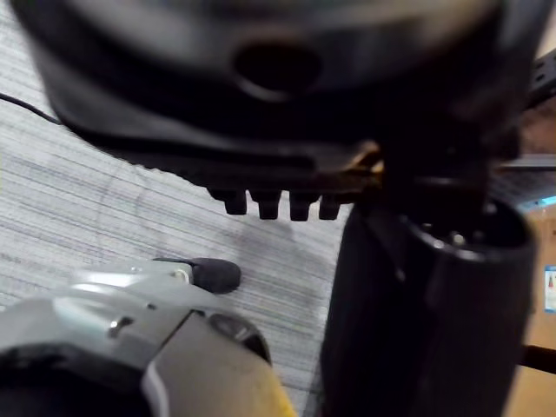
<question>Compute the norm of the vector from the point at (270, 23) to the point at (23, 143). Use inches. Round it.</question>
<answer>27 inches.</answer>
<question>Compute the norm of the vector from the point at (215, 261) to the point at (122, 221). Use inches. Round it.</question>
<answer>9 inches.</answer>
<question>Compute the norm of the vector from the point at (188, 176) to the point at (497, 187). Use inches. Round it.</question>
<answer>23 inches.</answer>
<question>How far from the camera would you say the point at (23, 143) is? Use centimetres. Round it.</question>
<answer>48 centimetres.</answer>
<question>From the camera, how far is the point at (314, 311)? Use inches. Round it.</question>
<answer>25 inches.</answer>
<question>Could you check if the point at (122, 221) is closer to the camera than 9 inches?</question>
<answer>No.</answer>
